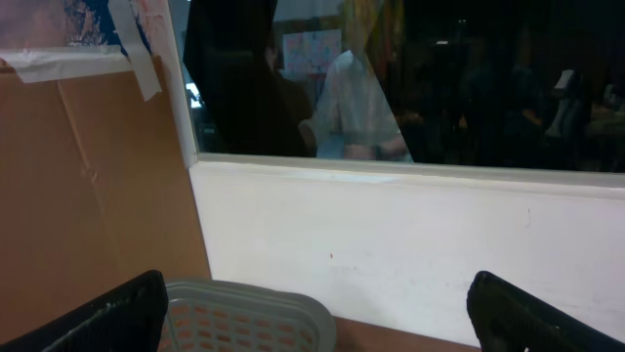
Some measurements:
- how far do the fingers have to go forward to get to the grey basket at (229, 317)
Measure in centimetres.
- Approximately 25.1 cm.
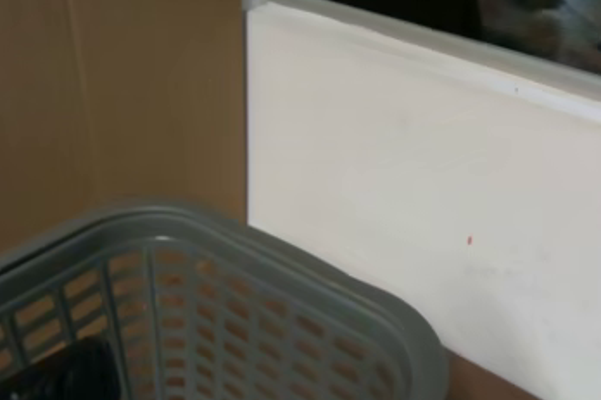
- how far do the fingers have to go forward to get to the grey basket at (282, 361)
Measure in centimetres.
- Approximately 25.9 cm.
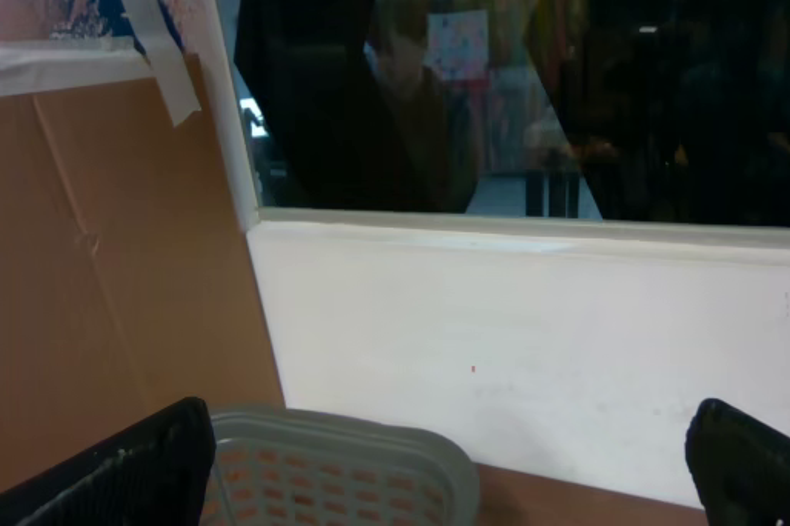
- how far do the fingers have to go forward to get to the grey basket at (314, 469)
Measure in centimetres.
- Approximately 25.0 cm.
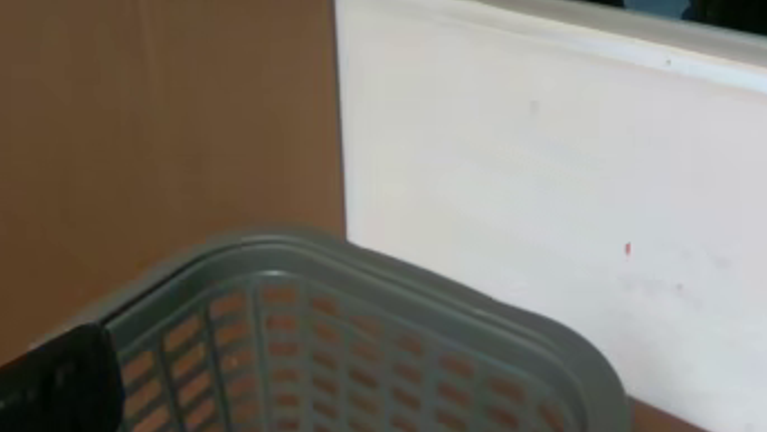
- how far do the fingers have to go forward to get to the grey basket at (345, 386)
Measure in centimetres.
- Approximately 29.8 cm.
